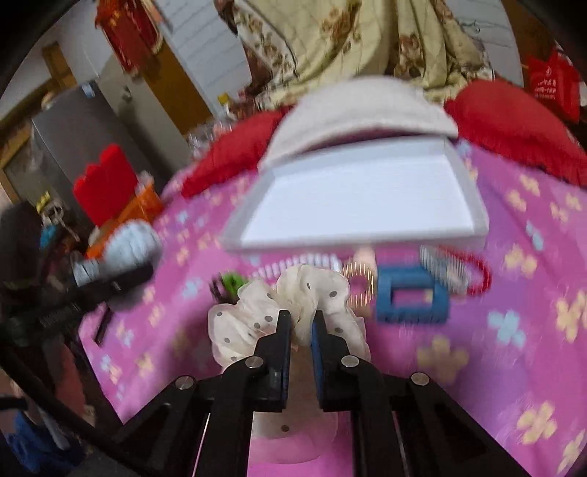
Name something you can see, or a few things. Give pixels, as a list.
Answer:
- dotted cream scrunchie (279, 305)

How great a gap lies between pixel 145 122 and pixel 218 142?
1323 millimetres

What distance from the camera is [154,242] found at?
0.164 m

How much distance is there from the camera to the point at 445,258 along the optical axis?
0.553 feet

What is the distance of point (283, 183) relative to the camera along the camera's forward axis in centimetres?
40.8

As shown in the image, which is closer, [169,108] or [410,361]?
[410,361]

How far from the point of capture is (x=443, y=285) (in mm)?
153

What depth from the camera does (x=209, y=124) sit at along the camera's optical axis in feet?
2.927

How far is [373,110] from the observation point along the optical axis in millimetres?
329

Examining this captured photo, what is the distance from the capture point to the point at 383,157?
0.320m

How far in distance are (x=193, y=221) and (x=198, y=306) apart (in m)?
0.268

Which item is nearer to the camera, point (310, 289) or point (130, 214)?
point (310, 289)

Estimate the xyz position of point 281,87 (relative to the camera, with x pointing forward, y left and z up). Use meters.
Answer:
(0.753, 0.059, 0.737)

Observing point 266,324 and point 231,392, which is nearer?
point 231,392

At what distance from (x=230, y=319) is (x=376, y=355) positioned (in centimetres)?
11.8

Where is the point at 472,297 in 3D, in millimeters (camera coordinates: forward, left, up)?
(153, -157, -32)

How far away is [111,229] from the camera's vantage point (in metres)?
0.464

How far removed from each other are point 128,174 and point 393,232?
69.3cm
